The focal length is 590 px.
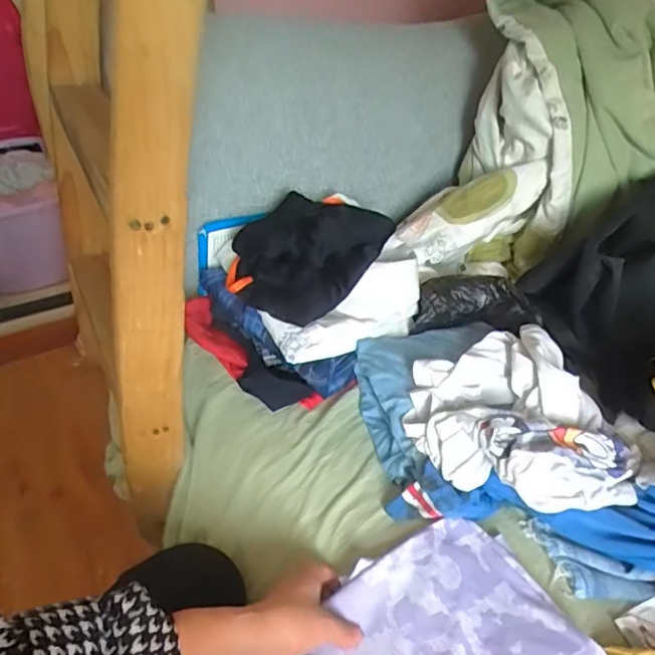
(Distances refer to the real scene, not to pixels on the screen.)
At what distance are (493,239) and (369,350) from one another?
32.1 centimetres

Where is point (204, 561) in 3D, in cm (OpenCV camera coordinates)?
(-13.1, 24.9, 62.6)

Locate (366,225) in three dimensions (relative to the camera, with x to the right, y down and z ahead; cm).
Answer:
(5.5, -14.4, 82.9)

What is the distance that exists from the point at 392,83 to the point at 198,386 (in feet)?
1.988

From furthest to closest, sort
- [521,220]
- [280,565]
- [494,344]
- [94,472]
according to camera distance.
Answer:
1. [94,472]
2. [521,220]
3. [494,344]
4. [280,565]

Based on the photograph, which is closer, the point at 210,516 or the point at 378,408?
the point at 210,516

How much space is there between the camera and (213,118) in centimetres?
77.1

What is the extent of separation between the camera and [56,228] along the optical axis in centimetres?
136.5

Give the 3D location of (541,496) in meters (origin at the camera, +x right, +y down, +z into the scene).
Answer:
(0.222, 0.175, 0.605)

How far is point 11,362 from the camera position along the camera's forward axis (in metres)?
1.468

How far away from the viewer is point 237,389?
0.768 m

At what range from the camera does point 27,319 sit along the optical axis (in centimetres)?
141.3

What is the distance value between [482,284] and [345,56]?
44.8 centimetres

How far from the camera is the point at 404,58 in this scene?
104.2cm

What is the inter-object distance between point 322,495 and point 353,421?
121 millimetres

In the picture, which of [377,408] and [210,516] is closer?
[210,516]

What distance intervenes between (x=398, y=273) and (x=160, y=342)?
13.99 inches

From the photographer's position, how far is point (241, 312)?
0.818 metres

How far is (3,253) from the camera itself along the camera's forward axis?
1395 millimetres

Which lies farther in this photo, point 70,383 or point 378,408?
point 70,383

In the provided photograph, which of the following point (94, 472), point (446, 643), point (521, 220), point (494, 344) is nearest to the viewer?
point (446, 643)

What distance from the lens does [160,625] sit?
16.28 inches

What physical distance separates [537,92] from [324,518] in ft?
2.125
